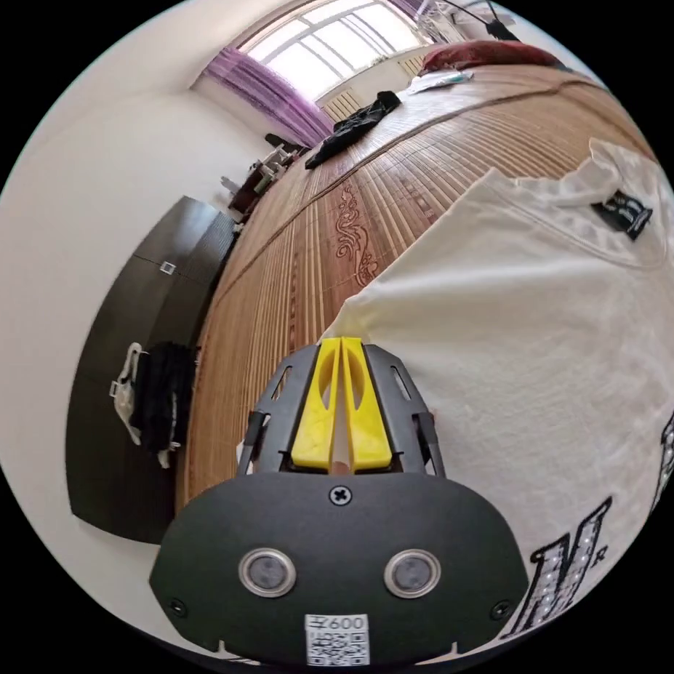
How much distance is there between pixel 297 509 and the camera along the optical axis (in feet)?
0.138

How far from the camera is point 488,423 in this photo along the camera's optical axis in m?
0.102

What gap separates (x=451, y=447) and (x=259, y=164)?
2.453 metres

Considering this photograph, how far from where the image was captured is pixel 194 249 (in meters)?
1.309

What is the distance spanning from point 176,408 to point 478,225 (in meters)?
0.852

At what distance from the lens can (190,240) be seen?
1295mm

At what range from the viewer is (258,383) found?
31.8 cm

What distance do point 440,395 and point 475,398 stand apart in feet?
0.082

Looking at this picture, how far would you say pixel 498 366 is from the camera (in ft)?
0.361

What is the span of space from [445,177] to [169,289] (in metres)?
1.571

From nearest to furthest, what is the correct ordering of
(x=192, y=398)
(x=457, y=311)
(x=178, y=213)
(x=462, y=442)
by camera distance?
(x=462, y=442), (x=457, y=311), (x=192, y=398), (x=178, y=213)

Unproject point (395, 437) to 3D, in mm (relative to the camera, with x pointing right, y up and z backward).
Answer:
(21, -37, -68)

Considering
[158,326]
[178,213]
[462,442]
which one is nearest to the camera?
[462,442]

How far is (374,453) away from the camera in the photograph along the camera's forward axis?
64mm

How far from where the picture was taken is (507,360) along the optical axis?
0.107m

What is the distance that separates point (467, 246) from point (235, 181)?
9.066 ft

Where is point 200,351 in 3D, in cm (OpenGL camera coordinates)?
(-53.6, -5.4, -70.0)

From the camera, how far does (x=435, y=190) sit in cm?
20.4

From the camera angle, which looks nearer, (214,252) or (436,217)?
(436,217)

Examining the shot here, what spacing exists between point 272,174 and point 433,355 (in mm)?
2224

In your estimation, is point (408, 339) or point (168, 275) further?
point (168, 275)

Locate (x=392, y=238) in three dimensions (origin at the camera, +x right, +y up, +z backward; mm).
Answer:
(67, 118, -224)

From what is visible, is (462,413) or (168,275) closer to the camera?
(462,413)
